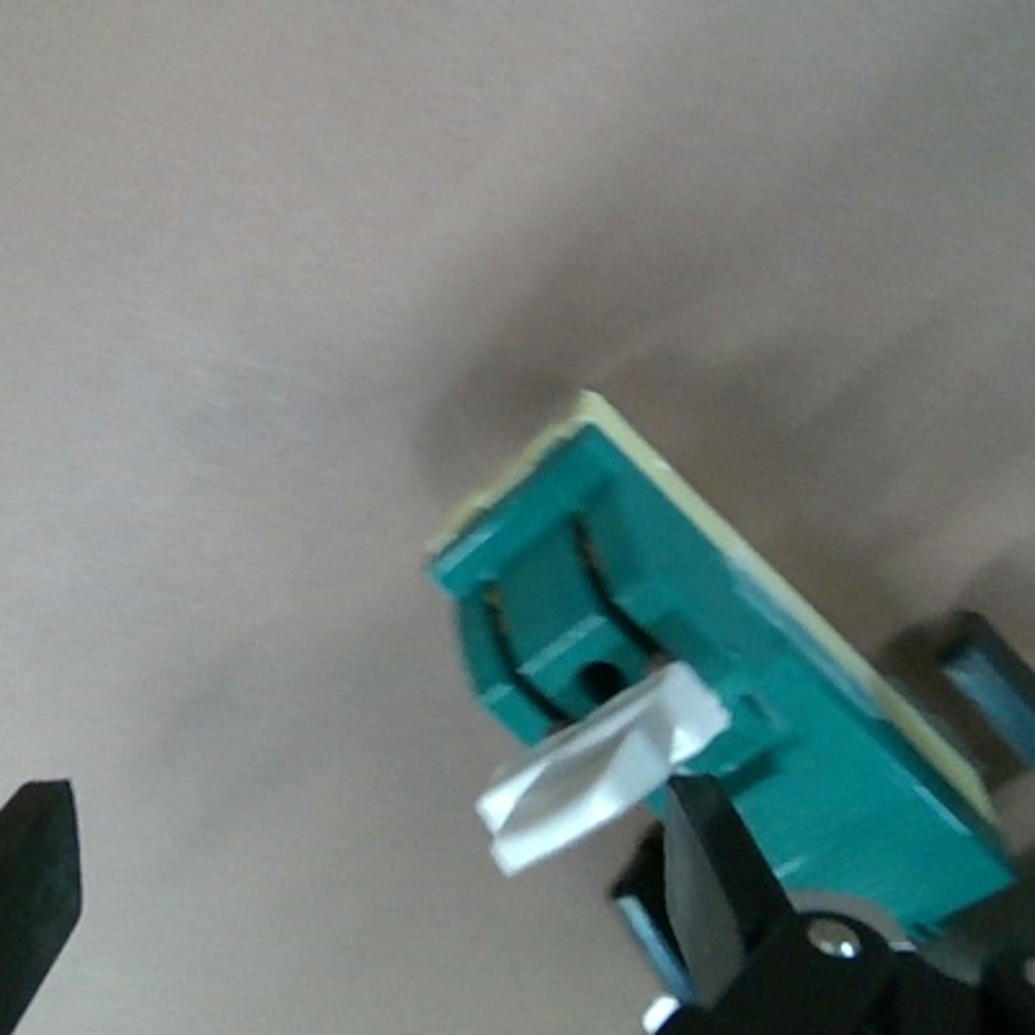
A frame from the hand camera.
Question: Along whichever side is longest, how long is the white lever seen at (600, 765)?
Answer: 44 mm

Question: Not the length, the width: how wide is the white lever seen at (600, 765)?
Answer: 16 mm

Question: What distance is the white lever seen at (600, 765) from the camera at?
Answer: 156 mm

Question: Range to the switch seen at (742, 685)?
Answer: 165 mm

